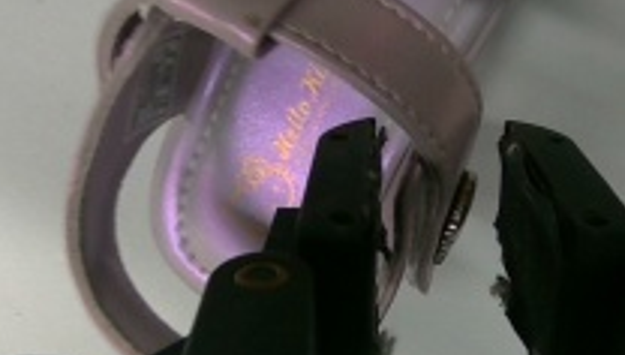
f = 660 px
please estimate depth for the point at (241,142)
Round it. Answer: 12 cm
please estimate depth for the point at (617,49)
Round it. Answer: 13 cm
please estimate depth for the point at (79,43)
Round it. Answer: 16 cm
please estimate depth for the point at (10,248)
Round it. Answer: 19 cm
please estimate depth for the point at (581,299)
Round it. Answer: 7 cm
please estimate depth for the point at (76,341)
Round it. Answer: 19 cm
